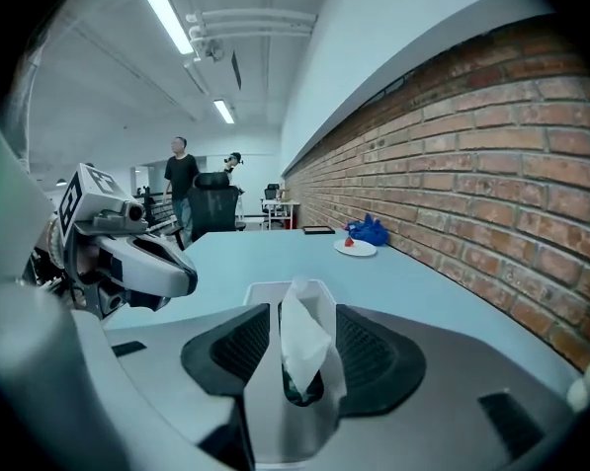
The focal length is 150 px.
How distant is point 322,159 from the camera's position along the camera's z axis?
1.28 meters

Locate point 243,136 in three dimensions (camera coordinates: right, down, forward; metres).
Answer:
(-1.567, -2.969, 3.897)

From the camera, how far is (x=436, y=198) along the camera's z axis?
338 mm

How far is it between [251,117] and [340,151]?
404.9cm

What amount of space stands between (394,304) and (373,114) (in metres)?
0.81

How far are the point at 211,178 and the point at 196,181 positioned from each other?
163mm

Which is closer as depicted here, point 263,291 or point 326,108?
point 263,291

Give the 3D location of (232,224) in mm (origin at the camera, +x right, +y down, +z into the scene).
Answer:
(-631, -109, 1453)

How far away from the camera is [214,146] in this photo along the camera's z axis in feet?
12.56

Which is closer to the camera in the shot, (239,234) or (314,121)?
(239,234)

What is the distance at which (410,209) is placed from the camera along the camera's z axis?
0.44 m

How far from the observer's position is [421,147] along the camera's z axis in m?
0.36

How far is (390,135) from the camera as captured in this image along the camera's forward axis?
481 mm

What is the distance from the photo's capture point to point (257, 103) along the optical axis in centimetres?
277.4

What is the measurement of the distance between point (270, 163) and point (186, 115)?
315.3 centimetres

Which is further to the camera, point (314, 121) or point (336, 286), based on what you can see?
point (314, 121)

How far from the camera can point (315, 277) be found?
0.35 meters
